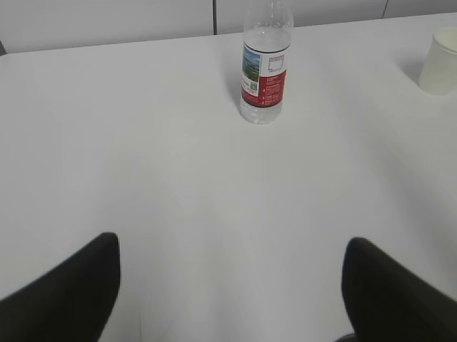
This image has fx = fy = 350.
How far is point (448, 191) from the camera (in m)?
0.432
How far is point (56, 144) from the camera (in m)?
0.494
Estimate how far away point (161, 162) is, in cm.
47.1
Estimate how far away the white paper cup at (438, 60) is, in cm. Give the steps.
Physical size ~ 9.6 cm
Opposite edges: (438, 31), (438, 94)
Size in the image = 94 - 31 = 63 px
Depth = focal length * physical size / size in the image = 350 * 9.6 / 63 = 53.3 cm
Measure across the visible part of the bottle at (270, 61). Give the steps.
Physical size ~ 5.4 cm
Opposite edges: (243, 60), (285, 62)
Size in the image = sqrt((285 - 243)**2 + (62 - 60)**2) = 42 px
